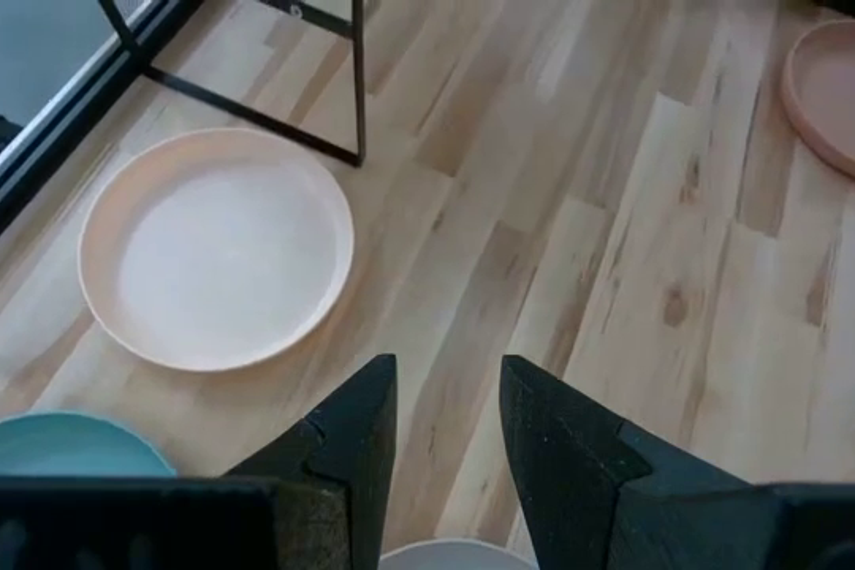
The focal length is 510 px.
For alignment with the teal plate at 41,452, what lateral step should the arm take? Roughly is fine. left: 9 in
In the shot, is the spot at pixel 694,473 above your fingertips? no
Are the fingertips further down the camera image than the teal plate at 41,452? no
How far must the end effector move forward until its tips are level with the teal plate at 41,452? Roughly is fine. approx. 6 in
